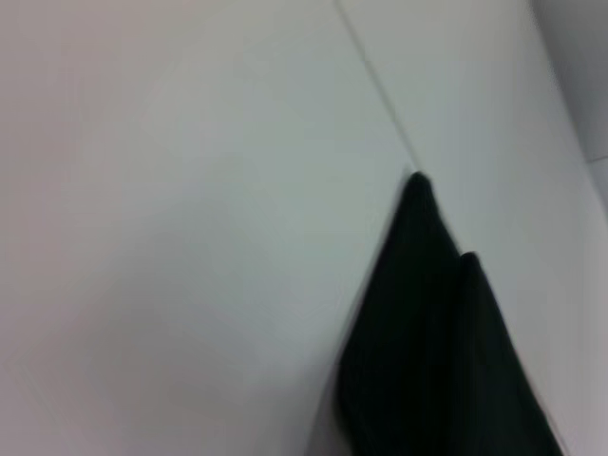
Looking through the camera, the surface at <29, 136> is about 139 millimeters away.
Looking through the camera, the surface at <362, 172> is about 273 millimeters away.
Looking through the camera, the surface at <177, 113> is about 183 millimeters away.
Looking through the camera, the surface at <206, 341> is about 166 millimeters away.
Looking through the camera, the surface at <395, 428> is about 233 millimeters away.
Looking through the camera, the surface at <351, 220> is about 253 millimeters away.
